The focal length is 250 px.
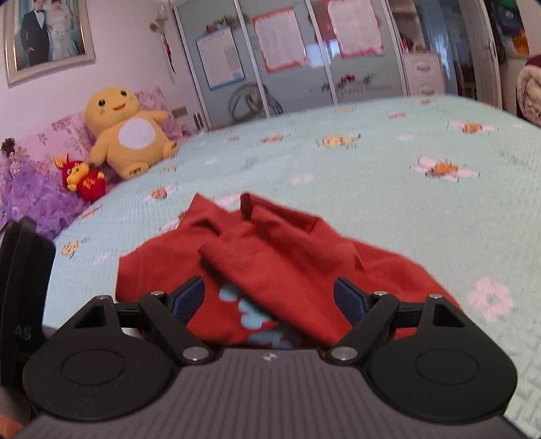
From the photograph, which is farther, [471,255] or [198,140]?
[198,140]

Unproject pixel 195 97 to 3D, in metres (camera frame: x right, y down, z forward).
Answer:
(-0.805, -1.312, 2.376)

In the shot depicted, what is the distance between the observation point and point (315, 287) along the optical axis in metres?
0.215

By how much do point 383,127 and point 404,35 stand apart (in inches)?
75.85

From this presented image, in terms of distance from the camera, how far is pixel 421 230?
29.3cm

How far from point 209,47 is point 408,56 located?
6.316 ft

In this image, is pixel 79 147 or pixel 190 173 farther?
pixel 79 147

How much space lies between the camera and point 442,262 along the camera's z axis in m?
0.236

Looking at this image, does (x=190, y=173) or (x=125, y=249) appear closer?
(x=125, y=249)

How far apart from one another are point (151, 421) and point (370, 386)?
0.155ft

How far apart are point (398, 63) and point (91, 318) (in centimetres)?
250.0

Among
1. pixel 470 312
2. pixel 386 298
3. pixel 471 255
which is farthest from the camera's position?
pixel 471 255

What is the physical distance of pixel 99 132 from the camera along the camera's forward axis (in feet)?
3.633

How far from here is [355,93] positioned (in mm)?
2017

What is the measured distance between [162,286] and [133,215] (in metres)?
0.566

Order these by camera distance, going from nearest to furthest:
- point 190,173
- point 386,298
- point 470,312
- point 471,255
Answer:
point 386,298 → point 470,312 → point 471,255 → point 190,173

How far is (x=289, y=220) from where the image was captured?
0.318 metres

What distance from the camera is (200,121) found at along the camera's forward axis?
85.47 inches

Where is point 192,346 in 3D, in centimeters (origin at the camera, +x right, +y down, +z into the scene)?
(-2.1, 3.4, 6.0)

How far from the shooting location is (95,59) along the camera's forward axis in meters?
1.211

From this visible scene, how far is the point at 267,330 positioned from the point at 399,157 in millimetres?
500

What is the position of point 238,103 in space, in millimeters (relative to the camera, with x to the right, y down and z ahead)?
(-336, -1195, 2375)

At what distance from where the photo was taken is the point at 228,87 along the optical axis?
230.0cm
